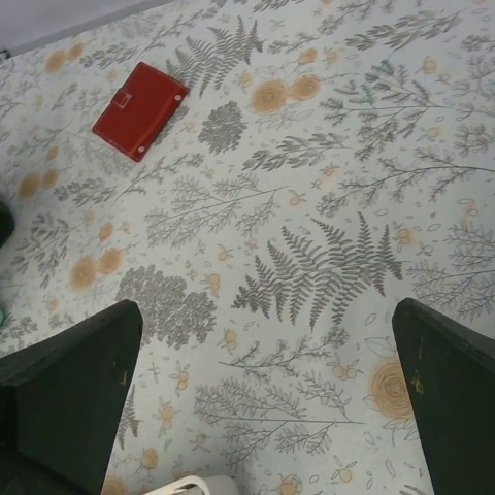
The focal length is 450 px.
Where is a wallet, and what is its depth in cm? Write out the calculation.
Position in the image: (139, 110)
Endpoints: (114, 146), (165, 73)
Apparent size = √((165 - 114)² + (146 - 73)²) = 89 px
Physical size ≈ 10.3 cm
Distance from the camera = focal length · physical size / apparent size = 450 · 10.3 / 89 = 52.1 cm
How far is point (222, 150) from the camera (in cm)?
47.7
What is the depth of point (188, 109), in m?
0.52
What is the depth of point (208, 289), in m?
0.43
